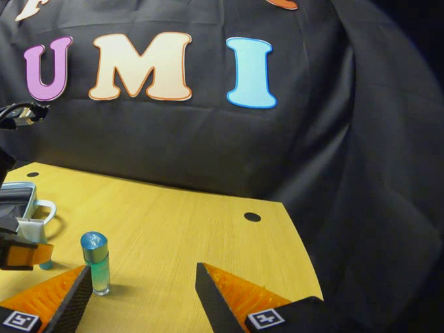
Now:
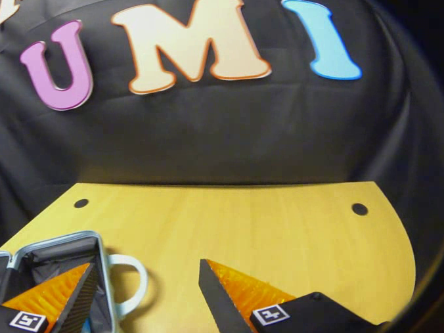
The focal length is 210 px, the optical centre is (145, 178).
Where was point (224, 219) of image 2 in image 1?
[125, 199]
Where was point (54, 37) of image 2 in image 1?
[52, 45]
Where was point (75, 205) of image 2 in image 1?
[28, 175]
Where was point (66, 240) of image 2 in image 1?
[10, 186]
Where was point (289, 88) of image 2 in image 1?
[203, 111]
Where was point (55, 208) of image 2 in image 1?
[12, 175]
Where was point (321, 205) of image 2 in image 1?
[214, 206]
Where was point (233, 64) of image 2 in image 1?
[163, 88]
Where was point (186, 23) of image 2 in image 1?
[141, 53]
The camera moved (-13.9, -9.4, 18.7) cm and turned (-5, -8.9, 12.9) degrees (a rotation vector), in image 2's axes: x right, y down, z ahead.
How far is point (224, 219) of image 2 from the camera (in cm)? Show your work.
Same point in image 1: (125, 199)
Lens distortion: too large to triangulate
Depth ≈ 47.1 cm
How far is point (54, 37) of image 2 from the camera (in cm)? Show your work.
Same point in image 1: (52, 45)
Lens distortion: too large to triangulate
Depth ≈ 44.9 cm
